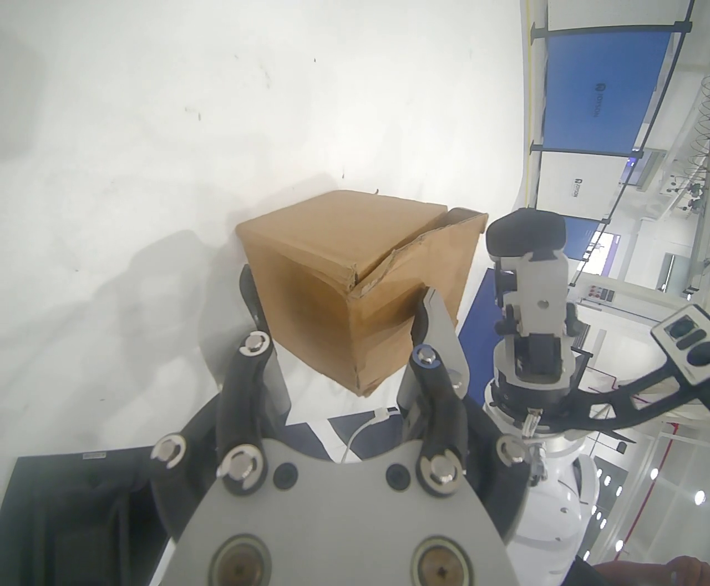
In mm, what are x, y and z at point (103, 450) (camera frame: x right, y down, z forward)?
(-119, 78, 122)

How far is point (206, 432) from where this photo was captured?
75 mm

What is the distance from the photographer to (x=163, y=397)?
139 mm

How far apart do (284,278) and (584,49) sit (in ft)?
11.89

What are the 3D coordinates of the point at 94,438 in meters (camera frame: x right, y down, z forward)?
(-0.119, 0.069, 0.118)

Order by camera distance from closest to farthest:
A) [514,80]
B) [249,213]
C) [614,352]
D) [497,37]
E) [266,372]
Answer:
[266,372] → [249,213] → [497,37] → [514,80] → [614,352]

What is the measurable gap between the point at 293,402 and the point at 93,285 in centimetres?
16.9

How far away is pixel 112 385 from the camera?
11.8 centimetres

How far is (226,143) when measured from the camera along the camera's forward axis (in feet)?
0.40

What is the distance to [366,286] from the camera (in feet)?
0.32

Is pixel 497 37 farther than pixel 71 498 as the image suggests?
No

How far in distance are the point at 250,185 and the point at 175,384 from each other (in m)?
0.12

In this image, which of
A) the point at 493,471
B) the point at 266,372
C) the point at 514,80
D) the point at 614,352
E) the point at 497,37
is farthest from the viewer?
the point at 614,352

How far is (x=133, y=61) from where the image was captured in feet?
0.29

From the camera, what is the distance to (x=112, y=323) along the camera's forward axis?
4.36 inches

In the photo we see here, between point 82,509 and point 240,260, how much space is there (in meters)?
0.66

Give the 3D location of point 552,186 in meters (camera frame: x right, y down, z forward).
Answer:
(3.009, -1.549, 3.714)

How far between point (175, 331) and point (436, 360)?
0.12 meters

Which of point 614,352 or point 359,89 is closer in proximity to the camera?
point 359,89

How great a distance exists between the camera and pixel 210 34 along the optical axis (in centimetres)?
10.3

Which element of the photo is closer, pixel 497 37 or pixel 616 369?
pixel 497 37

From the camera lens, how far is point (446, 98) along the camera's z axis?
0.26 meters

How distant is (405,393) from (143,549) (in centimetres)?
77.1
